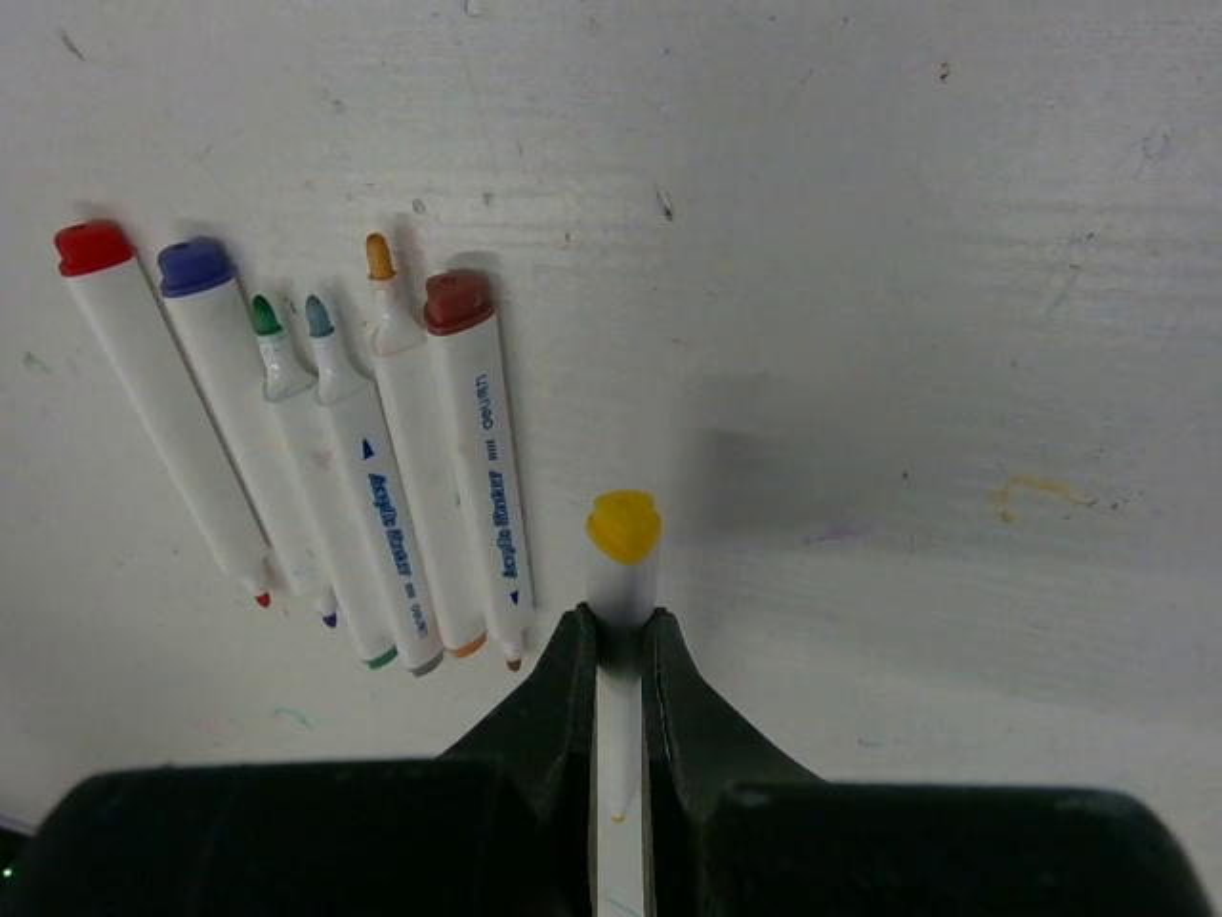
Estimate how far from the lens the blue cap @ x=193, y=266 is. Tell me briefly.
Roughly 5.5 inches.

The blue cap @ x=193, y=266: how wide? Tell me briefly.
About 0.5 inches, judging by the image.

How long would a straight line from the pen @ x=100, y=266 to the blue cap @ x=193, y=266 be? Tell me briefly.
Estimated: 0.9 inches.

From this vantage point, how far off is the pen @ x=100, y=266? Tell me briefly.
Close to 5.8 inches.

